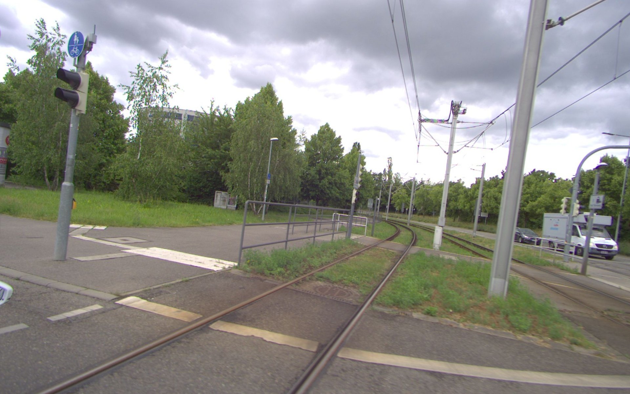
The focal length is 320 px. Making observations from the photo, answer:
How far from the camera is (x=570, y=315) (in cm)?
651

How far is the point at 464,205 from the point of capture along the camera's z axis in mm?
69442

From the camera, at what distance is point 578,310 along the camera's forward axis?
7.12 m

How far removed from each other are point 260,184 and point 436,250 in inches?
432

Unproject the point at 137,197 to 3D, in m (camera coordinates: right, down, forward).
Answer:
(-9.34, -0.42, 16.96)

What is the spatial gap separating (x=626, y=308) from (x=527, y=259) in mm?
9836

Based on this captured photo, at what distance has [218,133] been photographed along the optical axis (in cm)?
2954

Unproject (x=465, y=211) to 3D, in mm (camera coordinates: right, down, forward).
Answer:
(33281, 1241, 72126)

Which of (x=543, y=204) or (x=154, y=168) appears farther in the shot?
(x=543, y=204)

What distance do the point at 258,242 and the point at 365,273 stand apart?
4282mm

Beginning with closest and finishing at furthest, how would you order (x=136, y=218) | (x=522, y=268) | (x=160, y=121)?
(x=136, y=218)
(x=522, y=268)
(x=160, y=121)

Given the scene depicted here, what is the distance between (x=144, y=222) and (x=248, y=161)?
9.67 m

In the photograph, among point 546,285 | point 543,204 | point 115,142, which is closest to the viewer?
point 546,285

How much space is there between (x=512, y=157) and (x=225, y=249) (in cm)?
711

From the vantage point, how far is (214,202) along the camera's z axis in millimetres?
30345

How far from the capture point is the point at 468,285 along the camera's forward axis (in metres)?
8.00

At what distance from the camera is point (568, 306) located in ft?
24.0

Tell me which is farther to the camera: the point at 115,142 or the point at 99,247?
the point at 115,142

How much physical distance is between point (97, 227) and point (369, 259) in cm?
867

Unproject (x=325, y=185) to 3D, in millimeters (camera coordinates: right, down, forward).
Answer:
(1027, -2236, 37046)

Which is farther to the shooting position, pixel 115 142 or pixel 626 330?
pixel 115 142

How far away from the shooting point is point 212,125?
1185 inches

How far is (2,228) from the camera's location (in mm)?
7831
